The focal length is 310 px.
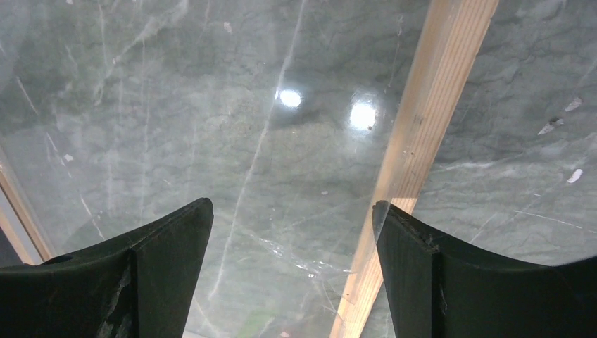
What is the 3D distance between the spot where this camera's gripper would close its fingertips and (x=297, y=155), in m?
0.043

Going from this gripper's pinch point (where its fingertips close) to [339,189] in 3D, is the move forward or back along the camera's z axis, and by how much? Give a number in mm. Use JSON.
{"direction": "forward", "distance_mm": 40}

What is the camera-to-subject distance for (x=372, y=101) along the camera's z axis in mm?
155

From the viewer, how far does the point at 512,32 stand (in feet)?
0.413

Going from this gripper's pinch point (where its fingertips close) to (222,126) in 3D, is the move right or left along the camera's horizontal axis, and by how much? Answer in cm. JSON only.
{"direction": "left", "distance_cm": 4.4}

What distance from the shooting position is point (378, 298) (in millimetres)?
235

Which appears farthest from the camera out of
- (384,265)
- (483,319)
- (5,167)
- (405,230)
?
(5,167)

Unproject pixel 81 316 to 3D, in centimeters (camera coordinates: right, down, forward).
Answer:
(-4.6, 3.1, 6.3)

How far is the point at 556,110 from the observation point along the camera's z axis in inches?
5.40

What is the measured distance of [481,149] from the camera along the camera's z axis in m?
0.155

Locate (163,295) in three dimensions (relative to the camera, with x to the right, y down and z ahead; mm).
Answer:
(-46, 41, 98)

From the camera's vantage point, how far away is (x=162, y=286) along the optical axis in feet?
0.320

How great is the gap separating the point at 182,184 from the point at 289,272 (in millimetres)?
107

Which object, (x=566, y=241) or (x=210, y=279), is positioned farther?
(x=210, y=279)

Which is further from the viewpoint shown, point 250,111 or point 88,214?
point 88,214

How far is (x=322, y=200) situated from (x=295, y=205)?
0.77 inches

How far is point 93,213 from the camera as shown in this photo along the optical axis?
0.267m

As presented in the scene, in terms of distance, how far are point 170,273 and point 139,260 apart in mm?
23

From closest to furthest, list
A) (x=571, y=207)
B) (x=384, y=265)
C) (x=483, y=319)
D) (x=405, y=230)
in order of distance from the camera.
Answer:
(x=483, y=319)
(x=405, y=230)
(x=384, y=265)
(x=571, y=207)

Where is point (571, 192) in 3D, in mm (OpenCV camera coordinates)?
(138, 13, 155)

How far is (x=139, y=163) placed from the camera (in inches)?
8.67

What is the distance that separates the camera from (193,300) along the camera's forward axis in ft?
0.998

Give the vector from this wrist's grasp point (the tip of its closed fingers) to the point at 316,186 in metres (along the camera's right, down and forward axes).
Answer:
(0.014, -0.007, 0.043)

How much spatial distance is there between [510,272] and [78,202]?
31.5 cm

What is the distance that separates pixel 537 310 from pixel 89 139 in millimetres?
261

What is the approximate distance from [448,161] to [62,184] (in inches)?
11.73

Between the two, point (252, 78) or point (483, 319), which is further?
point (252, 78)
